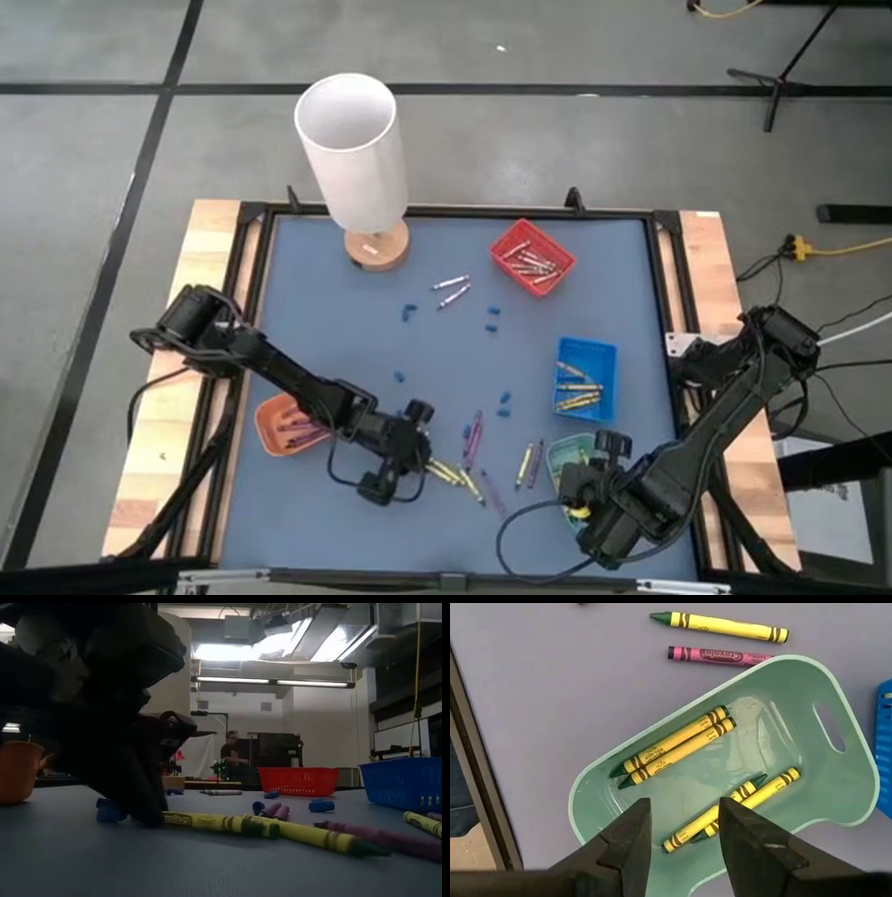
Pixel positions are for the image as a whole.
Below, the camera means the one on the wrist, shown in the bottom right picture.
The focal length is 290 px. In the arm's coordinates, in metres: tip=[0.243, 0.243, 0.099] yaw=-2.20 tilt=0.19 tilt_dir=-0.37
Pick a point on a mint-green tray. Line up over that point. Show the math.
Mint-green tray: at (840, 763)
Spot straight below the gripper: (683, 762)
Gap right in the picture ≈ 0.093 m
Gap up in the picture ≈ 0.007 m
Picture right, in the arm's axes = (cos(yaw), sin(yaw)) = (cos(-2.20), sin(-2.20)) = (-0.589, -0.808)
Picture up, in the arm's axes = (-sin(yaw), cos(yaw)) = (0.808, -0.589)
Move = gap right × picture right + gap up × picture up = 0.093 × (-0.589, -0.808) + 0.007 × (0.808, -0.589) = (-0.049, -0.079) m
Target = tip + move = (0.243, 0.243) + (-0.049, -0.079) = (0.194, 0.164) m
Distance to move = √((-0.049)² + (-0.079)²) = 0.093 m
Lined up already (within 0.02 m)? 0.093 ≥ 0.02, so no
